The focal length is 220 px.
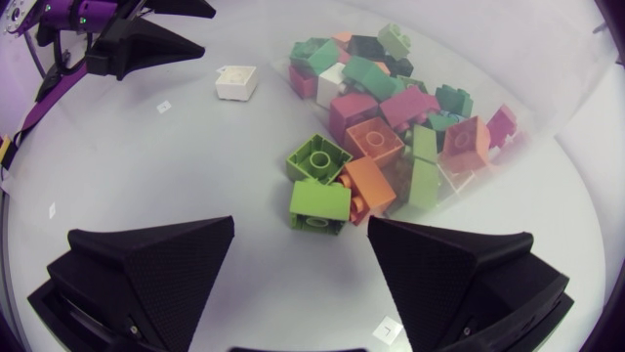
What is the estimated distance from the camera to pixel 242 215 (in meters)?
0.14

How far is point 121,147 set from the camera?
0.566ft

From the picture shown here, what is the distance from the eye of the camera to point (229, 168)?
16.3 centimetres

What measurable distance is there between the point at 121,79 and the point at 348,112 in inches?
7.70

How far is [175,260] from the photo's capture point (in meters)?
0.05

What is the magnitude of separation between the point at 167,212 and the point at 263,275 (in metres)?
0.09

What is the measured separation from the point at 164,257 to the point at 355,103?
13.0cm

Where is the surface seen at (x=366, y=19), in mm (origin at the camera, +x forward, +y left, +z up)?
(90, -31, 72)

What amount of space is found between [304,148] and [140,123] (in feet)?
0.61

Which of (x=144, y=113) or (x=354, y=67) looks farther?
(x=144, y=113)

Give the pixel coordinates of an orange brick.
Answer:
(369, 186)

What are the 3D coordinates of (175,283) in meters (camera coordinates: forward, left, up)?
(0.051, 0.038, -0.035)

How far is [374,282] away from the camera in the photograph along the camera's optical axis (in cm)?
12.0

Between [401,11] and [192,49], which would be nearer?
[401,11]

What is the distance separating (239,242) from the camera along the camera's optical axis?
133 millimetres

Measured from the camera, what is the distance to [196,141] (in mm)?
178

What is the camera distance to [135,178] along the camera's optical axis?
0.15 meters

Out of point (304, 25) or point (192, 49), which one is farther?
point (192, 49)
